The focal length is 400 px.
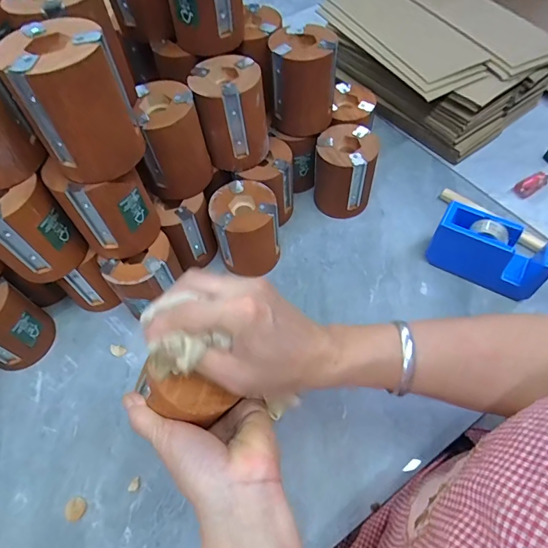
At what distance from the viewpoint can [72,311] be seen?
0.514 m

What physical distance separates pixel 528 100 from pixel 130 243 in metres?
0.604

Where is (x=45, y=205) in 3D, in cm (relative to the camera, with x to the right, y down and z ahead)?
(-20.6, -6.2, 36.5)

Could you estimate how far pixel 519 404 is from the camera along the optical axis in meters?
0.285

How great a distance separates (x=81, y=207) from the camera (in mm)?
368

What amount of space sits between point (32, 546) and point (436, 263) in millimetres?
526

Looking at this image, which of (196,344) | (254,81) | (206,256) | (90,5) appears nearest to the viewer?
(196,344)

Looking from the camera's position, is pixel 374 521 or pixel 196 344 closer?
pixel 196 344

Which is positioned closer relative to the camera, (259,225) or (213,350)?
(213,350)

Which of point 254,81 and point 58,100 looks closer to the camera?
point 58,100

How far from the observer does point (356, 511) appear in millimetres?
388

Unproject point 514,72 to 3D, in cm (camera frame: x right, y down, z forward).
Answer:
(32.0, -26.8, 53.9)

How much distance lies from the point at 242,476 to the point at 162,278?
0.241 metres

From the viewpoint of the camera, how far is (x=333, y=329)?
12.63 inches

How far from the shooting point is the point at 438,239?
0.483 metres

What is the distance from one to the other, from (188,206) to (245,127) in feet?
0.354

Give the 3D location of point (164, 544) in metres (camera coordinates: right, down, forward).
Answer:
(-0.103, 0.255, 0.380)

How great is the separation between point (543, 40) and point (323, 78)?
1.148 feet

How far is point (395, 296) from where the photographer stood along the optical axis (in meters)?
0.503

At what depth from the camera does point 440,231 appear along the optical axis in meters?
0.472

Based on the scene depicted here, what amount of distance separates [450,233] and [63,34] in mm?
417

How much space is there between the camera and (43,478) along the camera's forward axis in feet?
1.343

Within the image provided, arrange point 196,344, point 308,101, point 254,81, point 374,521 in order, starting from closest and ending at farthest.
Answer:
point 196,344
point 374,521
point 254,81
point 308,101
